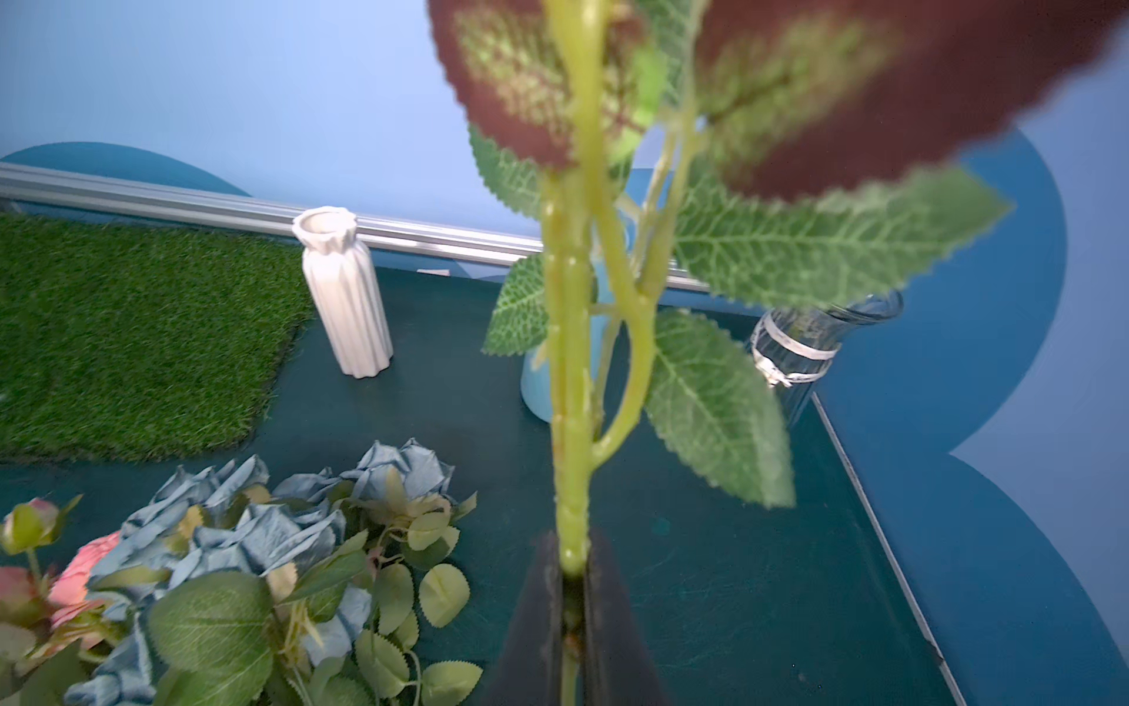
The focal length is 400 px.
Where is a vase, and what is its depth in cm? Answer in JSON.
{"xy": [338, 268], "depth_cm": 36.8}
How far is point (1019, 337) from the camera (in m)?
0.35
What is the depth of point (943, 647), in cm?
35.7
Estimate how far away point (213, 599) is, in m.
0.20
